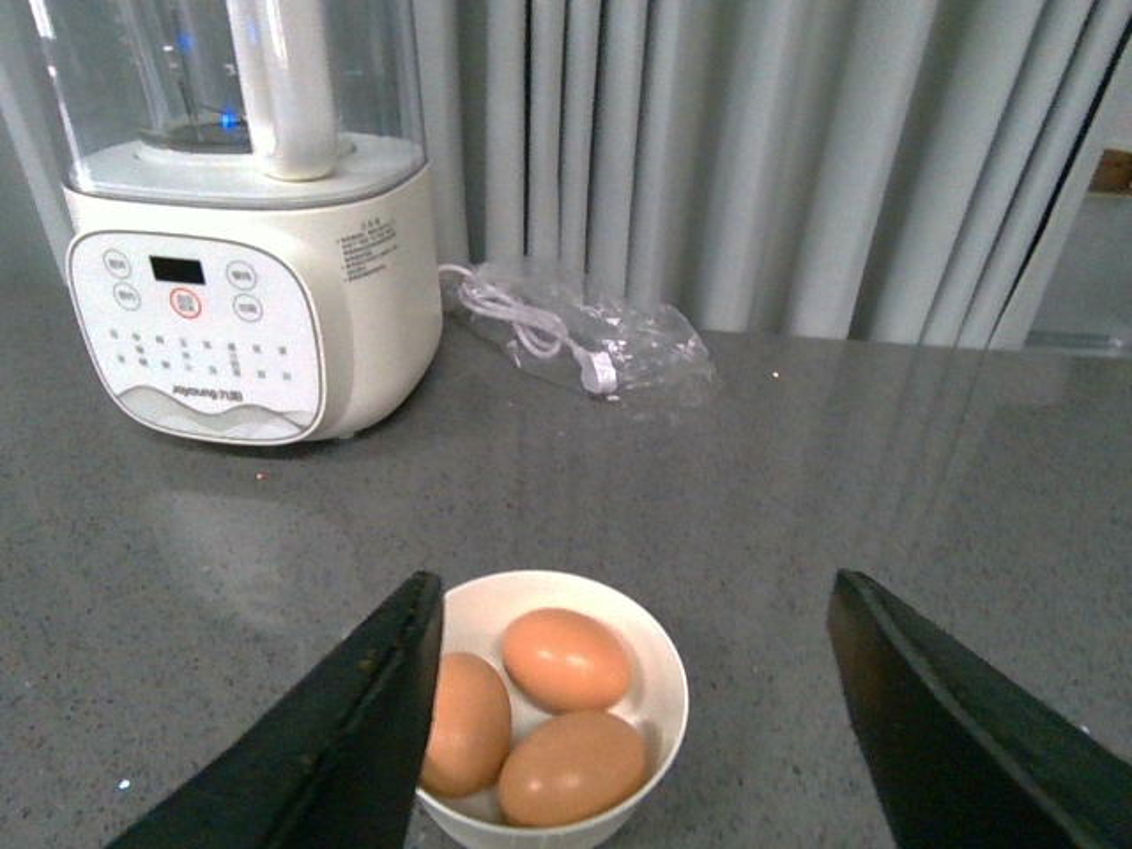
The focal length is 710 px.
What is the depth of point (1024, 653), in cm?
34.8
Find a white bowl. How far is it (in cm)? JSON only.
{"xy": [481, 605], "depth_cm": 30.8}
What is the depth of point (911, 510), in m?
0.447
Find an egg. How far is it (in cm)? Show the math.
Position in the image: (469, 734)
Edge pixels: (459, 796), (482, 658)
Apparent span = sqrt((482 - 459)**2 + (796 - 658)**2) = 140 px
Actual span ~ 5.0 cm
Distance from the camera = focal length * actual span / apparent span = 710 * 5.0 / 140 = 25.4 cm
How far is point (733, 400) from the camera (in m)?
0.560
